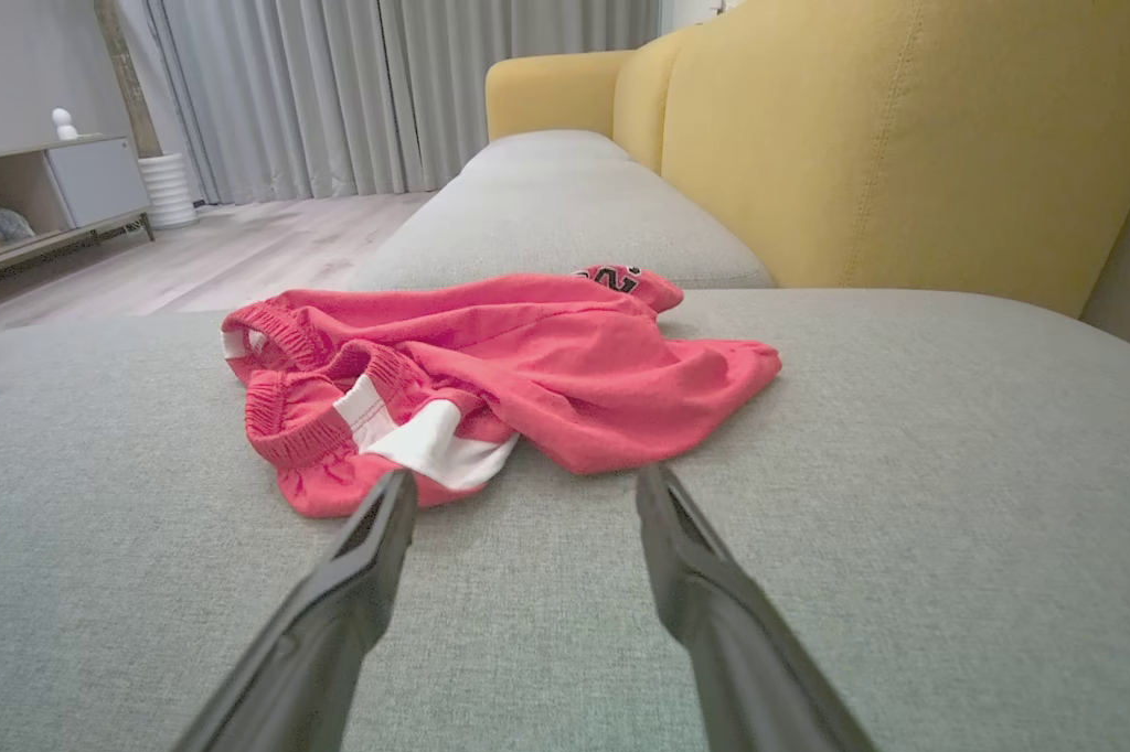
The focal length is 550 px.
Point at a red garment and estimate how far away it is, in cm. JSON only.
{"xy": [402, 378], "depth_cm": 25.9}
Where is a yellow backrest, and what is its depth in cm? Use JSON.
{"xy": [912, 139], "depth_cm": 52.2}
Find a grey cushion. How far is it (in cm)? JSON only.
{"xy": [956, 489], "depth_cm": 24.0}
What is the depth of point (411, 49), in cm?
323.3
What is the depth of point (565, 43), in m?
3.195
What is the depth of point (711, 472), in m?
0.255
